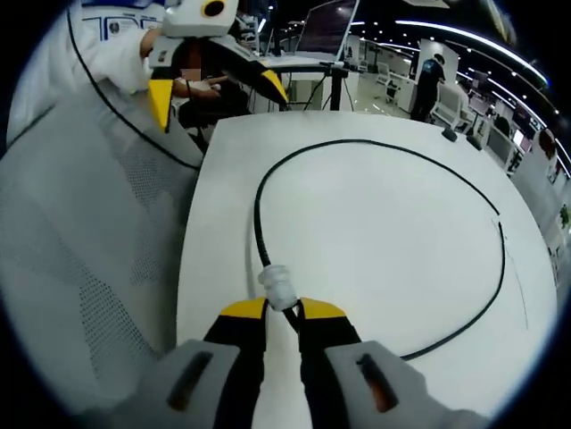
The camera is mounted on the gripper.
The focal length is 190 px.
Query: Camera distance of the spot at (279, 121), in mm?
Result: 422 mm.
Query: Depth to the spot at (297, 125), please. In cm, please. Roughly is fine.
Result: 40 cm.
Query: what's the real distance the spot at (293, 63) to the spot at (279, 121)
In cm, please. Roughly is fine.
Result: 15 cm.
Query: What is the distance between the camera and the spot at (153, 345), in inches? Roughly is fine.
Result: 5 in.
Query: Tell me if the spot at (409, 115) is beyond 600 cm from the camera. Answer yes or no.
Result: No.
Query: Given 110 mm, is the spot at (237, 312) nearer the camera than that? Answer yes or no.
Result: Yes.
